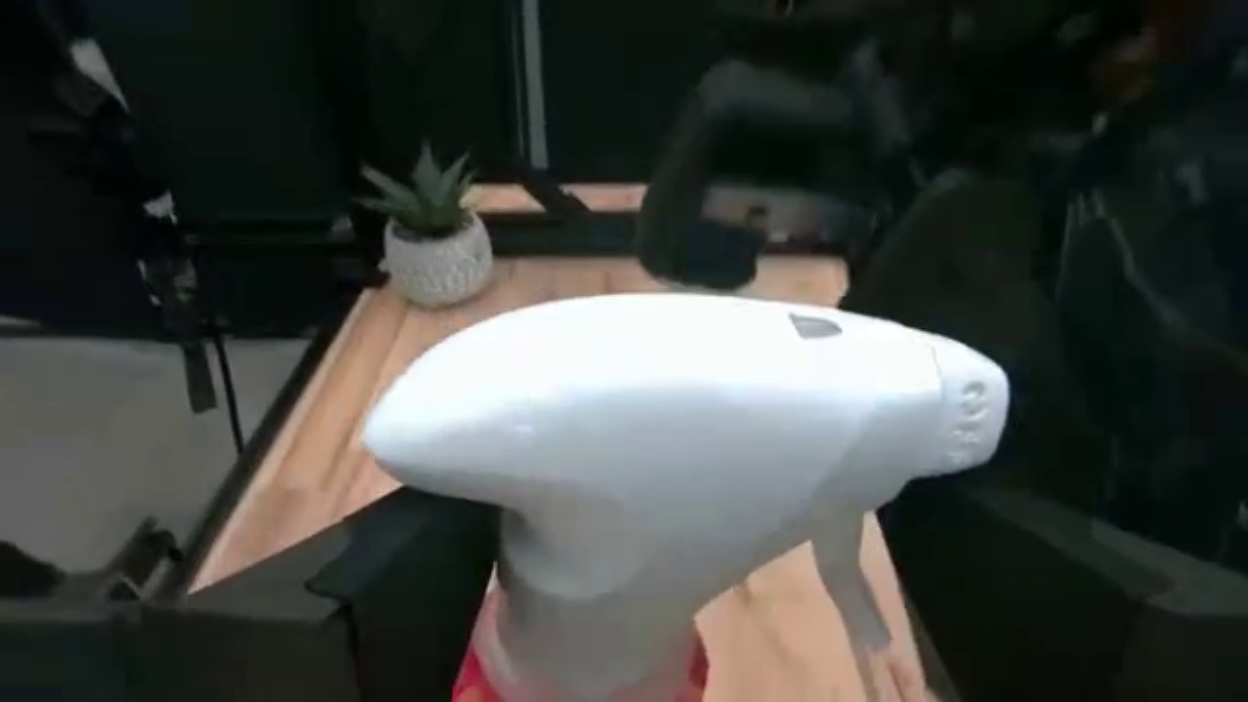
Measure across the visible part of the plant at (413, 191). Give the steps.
Actual size ~ 7.5 cm
Edge pixels: (376, 187), (464, 197)
Size in the image = sqrt((464 - 376)**2 + (197 - 187)**2) = 89 px
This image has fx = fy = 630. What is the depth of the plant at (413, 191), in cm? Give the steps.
Distance from the camera = focal length * actual size / size in the image = 630 * 7.5 / 89 = 53.1 cm
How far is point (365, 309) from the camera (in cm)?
57.5
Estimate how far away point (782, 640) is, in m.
0.331
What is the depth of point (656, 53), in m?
1.270
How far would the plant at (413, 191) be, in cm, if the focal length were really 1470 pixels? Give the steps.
Distance from the camera = focal length * actual size / size in the image = 1470 * 7.5 / 89 = 123.9 cm
